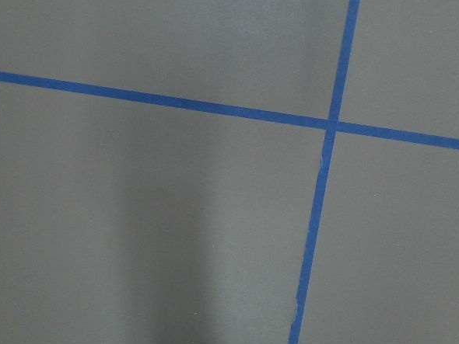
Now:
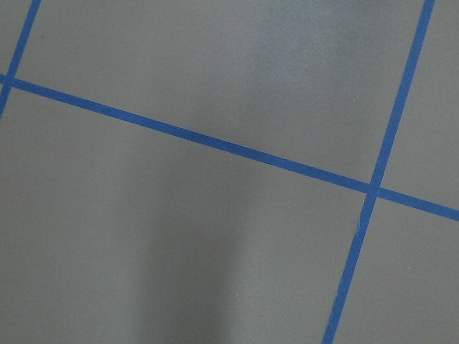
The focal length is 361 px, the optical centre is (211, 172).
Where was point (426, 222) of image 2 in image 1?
[386, 148]
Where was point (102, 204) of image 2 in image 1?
[67, 180]
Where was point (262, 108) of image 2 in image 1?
[211, 58]
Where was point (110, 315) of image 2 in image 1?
[94, 285]
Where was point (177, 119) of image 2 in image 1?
[128, 83]
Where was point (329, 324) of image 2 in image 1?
[305, 259]
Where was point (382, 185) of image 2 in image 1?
[340, 120]
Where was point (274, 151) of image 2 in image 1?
[229, 101]
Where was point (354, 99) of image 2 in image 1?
[302, 36]
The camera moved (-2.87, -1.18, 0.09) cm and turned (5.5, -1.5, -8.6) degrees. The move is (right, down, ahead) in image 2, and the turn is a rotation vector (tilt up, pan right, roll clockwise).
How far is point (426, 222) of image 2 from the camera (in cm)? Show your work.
Same point in image 1: (386, 148)
Lens distortion: small
Corrected for the turn = (386, 148) rotated by (-5.5, 1.5, 8.6) degrees = (397, 210)
Disparity in x = 397 - 426 = -29 px
Pixels from centre = 397 - 211 = 186 px
Depth = (focal length * move right - pixels from centre * move ahead) / disparity = (361 * (-2.87) - 186 * 0.09) / (-29) = (-1036.07 - 16.74) / (-29) = -1052.81 / (-29) = 36.3 cm
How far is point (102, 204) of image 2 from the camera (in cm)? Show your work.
Same point in image 1: (67, 180)
Lens distortion: small
Corrected for the turn = (67, 180) rotated by (-5.5, 1.5, 8.6) degrees = (75, 194)
Disparity in x = 75 - 102 = -27 px
Pixels from centre = 75 - 211 = -136 px
Depth = (focal length * move right - pixels from centre * move ahead) / disparity = (361 * (-2.87) - (-136) * 0.09) / (-27) = (-1036.07 - (-12.24)) / (-27) = -1023.83 / (-27) = 37.9 cm
